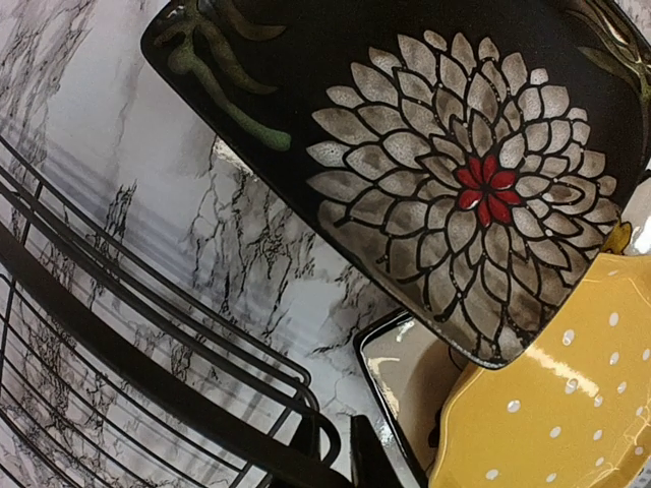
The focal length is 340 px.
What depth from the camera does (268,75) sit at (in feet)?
0.380

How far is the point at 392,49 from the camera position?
120 millimetres

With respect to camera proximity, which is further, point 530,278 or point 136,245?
point 136,245

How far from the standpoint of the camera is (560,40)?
120mm

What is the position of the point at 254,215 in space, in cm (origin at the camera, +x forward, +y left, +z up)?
(16.7, 3.8, 1.8)

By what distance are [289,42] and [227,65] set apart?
0.026 m

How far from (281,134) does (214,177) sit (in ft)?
0.222

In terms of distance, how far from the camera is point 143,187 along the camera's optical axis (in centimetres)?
16.6

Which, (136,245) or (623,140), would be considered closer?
(623,140)

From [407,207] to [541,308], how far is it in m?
0.064

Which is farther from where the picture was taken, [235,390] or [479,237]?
[235,390]

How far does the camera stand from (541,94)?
123 millimetres

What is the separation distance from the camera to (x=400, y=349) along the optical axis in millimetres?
155

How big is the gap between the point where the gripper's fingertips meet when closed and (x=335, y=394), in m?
0.088

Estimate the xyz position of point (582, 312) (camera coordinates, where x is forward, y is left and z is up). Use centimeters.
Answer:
(14.6, -13.2, -3.2)

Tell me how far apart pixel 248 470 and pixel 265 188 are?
0.566ft

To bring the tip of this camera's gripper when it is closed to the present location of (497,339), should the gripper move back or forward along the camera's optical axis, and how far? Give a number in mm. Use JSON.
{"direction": "forward", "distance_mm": 19}

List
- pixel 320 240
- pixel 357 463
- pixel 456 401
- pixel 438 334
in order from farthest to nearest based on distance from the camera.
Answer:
pixel 320 240, pixel 456 401, pixel 438 334, pixel 357 463

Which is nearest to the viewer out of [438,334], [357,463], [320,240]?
[357,463]

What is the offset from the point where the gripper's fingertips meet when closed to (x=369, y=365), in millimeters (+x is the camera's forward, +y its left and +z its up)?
(60, -17, 0)

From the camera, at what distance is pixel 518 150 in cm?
12.4

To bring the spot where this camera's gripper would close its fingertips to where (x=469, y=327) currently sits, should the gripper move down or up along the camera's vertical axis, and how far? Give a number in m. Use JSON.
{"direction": "up", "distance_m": 0.026}

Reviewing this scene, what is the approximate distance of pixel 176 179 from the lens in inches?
6.53

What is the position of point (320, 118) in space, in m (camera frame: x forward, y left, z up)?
(0.119, 0.004, 0.048)

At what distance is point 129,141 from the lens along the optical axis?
0.163 meters

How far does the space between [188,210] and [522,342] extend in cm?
16.4

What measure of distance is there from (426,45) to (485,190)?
0.065m
